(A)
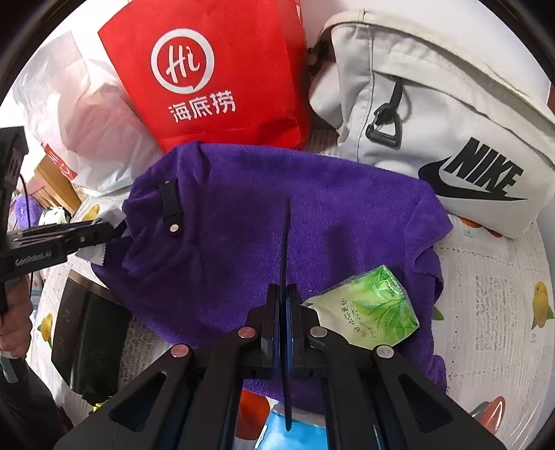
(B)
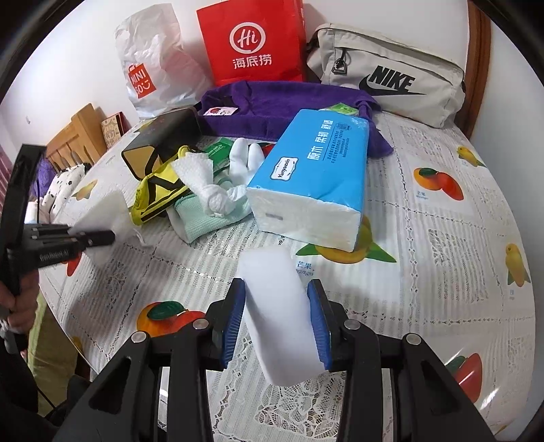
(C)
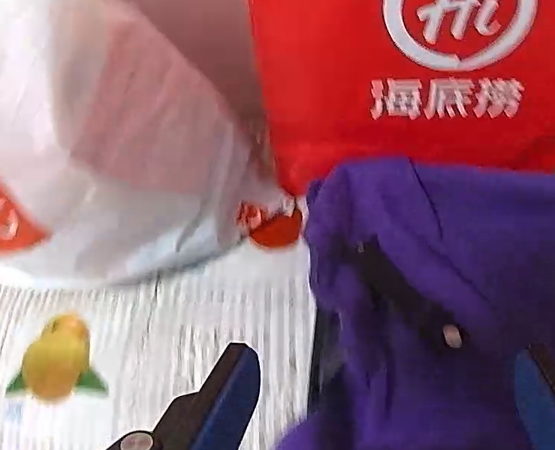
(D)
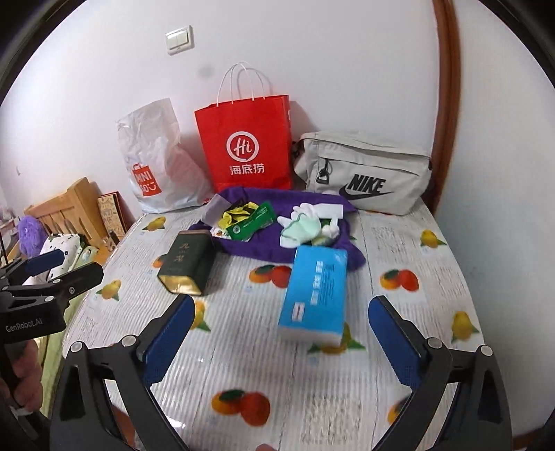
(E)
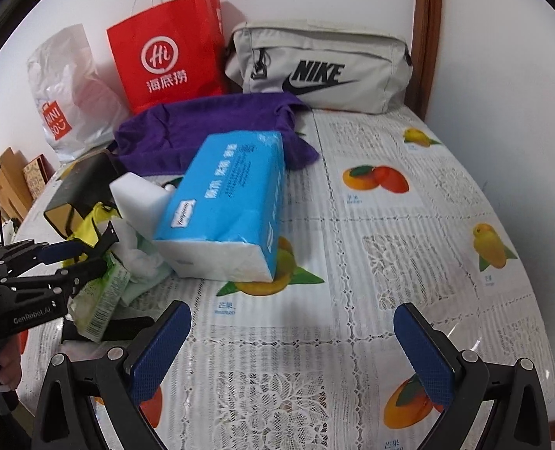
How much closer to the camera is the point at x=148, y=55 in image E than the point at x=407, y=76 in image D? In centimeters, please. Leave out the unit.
6.6
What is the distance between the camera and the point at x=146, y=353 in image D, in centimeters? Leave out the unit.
5.8
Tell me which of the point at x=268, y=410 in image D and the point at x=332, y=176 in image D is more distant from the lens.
point at x=332, y=176 in image D
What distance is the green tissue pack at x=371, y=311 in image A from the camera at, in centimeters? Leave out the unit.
12.6
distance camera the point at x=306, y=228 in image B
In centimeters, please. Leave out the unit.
16.7
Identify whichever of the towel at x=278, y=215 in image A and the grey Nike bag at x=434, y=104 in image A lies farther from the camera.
towel
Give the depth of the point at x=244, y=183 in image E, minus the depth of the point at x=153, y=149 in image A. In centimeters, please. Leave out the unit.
-9.8
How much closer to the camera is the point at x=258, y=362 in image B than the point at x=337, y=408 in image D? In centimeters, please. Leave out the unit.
8.0
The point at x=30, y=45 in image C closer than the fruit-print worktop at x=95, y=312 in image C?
Yes
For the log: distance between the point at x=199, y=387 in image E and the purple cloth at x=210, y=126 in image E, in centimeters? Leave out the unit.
39.4
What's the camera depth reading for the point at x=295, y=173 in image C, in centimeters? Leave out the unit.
32.6
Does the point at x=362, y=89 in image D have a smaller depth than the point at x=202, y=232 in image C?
No
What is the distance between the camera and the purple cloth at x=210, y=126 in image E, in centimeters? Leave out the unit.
39.2
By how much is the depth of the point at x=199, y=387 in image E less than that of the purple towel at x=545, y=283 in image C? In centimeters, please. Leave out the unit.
12.9
